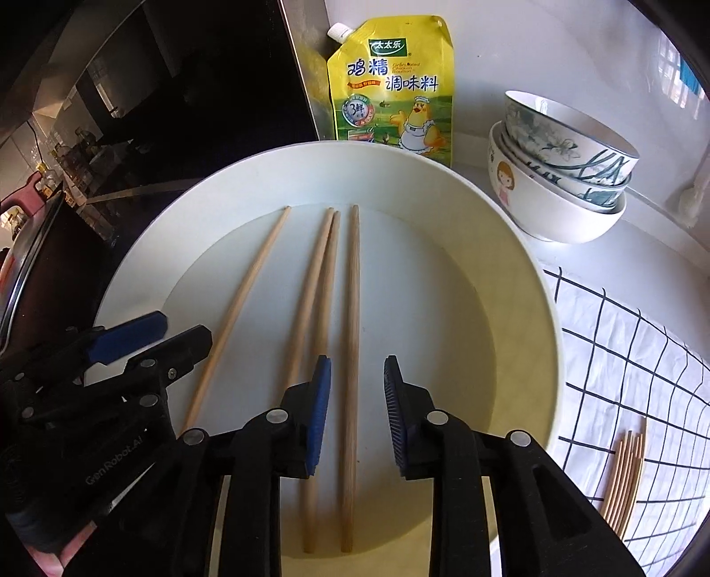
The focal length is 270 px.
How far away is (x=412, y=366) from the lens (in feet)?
0.474

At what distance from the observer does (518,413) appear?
3.95 inches

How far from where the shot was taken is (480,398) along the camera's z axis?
12.9 centimetres

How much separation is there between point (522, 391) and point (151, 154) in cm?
50.0

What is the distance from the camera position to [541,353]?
3.78 inches

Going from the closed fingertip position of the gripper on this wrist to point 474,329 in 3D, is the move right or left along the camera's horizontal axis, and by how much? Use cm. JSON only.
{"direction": "right", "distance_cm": 6.6}

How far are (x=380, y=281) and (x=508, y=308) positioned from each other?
0.257ft

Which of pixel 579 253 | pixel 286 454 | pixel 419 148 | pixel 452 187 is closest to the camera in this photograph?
pixel 286 454

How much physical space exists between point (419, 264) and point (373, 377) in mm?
76

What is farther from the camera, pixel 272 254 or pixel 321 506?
pixel 272 254

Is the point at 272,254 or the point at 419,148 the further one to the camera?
the point at 419,148

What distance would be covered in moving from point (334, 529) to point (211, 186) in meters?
0.241

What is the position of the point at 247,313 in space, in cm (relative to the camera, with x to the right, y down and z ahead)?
(-7.3, 0.7, 17.2)

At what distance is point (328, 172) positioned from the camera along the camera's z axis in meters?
0.181

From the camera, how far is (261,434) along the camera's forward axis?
0.068 meters

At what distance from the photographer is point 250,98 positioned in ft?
0.609

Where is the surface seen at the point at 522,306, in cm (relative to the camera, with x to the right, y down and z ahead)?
(7.9, 0.2, 11.4)

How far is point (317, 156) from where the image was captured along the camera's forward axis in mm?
174

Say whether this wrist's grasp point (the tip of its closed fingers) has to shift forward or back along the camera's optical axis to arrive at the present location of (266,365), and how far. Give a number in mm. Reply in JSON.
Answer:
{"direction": "forward", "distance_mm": 25}

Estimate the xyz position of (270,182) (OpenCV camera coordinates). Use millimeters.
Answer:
(-66, -92, 189)

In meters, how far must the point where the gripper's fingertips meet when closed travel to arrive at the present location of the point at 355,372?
0.016

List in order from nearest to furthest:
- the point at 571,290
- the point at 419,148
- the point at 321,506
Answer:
1. the point at 321,506
2. the point at 571,290
3. the point at 419,148

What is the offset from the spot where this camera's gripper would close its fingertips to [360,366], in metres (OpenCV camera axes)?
(0.001, -0.001, 0.018)

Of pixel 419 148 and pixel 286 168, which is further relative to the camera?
pixel 419 148

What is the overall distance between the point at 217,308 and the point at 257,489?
0.502 feet

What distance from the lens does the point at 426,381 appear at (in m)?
0.140

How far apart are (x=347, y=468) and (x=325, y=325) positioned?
0.083 meters
